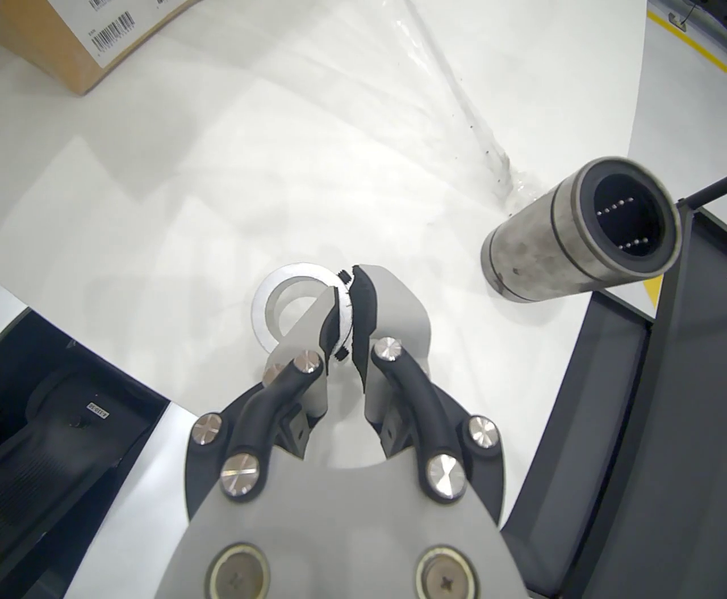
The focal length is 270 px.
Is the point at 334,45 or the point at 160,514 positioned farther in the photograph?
the point at 160,514

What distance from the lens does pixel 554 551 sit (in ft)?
1.986

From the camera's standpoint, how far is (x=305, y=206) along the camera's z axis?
166 millimetres

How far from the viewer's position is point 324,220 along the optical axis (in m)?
0.165

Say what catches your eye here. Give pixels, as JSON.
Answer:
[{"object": "metal ring", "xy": [295, 271]}]

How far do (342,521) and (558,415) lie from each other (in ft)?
2.881

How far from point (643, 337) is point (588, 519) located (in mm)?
528

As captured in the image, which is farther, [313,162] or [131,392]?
[131,392]

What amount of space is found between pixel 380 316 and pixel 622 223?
4.73 inches

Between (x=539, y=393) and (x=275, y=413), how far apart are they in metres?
0.152

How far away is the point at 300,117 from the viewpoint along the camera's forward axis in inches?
7.00

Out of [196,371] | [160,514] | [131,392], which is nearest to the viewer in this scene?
[196,371]

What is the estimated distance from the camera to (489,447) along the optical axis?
0.215 ft

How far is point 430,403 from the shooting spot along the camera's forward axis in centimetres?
7.0

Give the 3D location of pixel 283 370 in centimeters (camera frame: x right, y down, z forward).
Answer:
(-2.2, 2.5, 8.4)

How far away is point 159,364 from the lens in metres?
0.147

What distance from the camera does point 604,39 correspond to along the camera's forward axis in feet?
0.667

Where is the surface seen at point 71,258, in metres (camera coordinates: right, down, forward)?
(-0.170, -0.020, 0.155)
